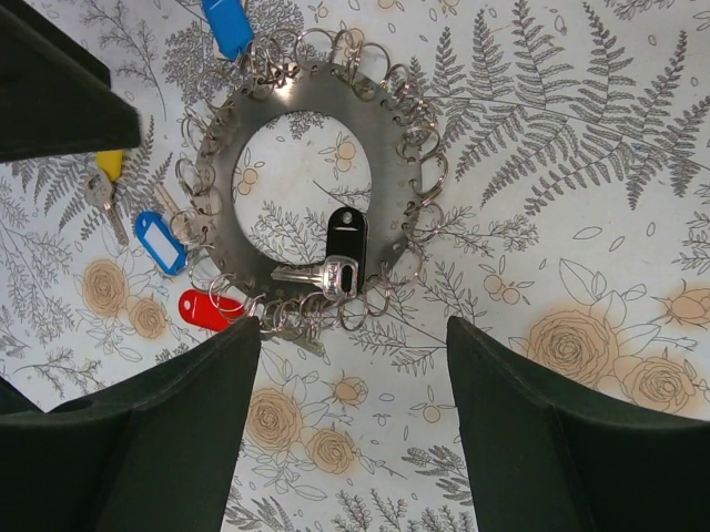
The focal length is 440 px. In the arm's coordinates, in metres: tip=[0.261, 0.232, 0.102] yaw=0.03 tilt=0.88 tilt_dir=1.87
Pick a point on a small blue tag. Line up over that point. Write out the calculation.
Small blue tag: at (166, 249)
Going straight down, the gripper lands at: (405, 301)
Gap right in the image ≈ -0.151 m
Gap up in the image ≈ 0.029 m
Image right, in the arm's axes = (cos(yaw), sin(yaw)) = (cos(0.03), sin(0.03)) = (1.000, 0.030)
Image up, in the arm's axes = (-sin(yaw), cos(yaw)) = (-0.030, 1.000)
Move = gap right × image right + gap up × image up = -0.151 × (1.000, 0.030) + 0.029 × (-0.030, 1.000) = (-0.152, 0.024) m
Target = tip + move = (0.261, 0.232) + (-0.152, 0.024) = (0.109, 0.256) m
Length of the move = √((-0.152)² + 0.024²) = 0.154 m
Already lined up (within 0.02 m)? 0.154 ≥ 0.02, so no
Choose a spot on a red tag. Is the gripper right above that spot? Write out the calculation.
Red tag: at (198, 310)
Going straight down, the gripper lands at: (405, 301)
Gap right in the image ≈ -0.130 m
Gap up in the image ≈ -0.009 m
Image right, in the arm's axes = (cos(yaw), sin(yaw)) = (cos(0.03), sin(0.03)) = (1.000, 0.030)
Image up, in the arm's axes = (-sin(yaw), cos(yaw)) = (-0.030, 1.000)
Move = gap right × image right + gap up × image up = -0.130 × (1.000, 0.030) + (-0.009) × (-0.030, 1.000) = (-0.130, -0.013) m
Target = tip + move = (0.261, 0.232) + (-0.130, -0.013) = (0.131, 0.219) m
Length of the move = √((-0.130)² + (-0.013)²) = 0.131 m
Lined up (within 0.02 m)? 0.131 ≥ 0.02, so no
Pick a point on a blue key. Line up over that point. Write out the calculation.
Blue key: at (225, 16)
Going straight down, the gripper lands at: (405, 301)
Gap right in the image ≈ -0.102 m
Gap up in the image ≈ 0.163 m
Image right, in the arm's axes = (cos(yaw), sin(yaw)) = (cos(0.03), sin(0.03)) = (1.000, 0.030)
Image up, in the arm's axes = (-sin(yaw), cos(yaw)) = (-0.030, 1.000)
Move = gap right × image right + gap up × image up = -0.102 × (1.000, 0.030) + 0.163 × (-0.030, 1.000) = (-0.107, 0.160) m
Target = tip + move = (0.261, 0.232) + (-0.107, 0.160) = (0.154, 0.392) m
Length of the move = √((-0.107)² + 0.160²) = 0.192 m
Already lined up (within 0.02 m)? 0.192 ≥ 0.02, so no
